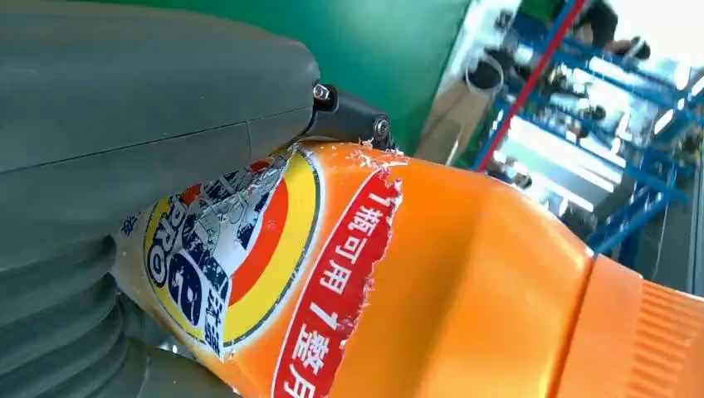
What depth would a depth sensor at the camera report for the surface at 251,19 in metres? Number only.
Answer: 0.333
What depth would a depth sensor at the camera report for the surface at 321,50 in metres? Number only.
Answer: 0.448
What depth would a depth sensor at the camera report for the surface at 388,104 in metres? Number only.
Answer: 0.715
